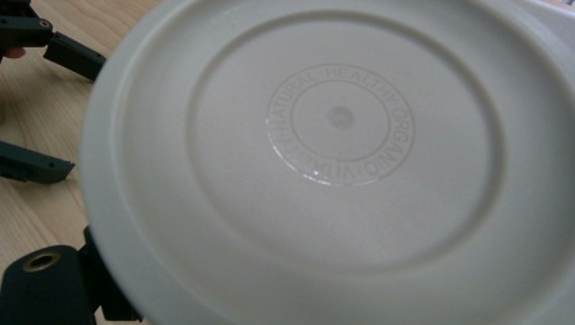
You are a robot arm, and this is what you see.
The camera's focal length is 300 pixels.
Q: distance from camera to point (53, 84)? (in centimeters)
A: 24.3
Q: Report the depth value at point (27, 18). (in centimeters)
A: 20.4
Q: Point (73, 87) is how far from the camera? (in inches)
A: 9.5
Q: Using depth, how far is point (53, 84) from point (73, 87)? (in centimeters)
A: 1.8
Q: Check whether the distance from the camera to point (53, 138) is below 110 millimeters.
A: nope
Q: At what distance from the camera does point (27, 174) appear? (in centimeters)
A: 17.1
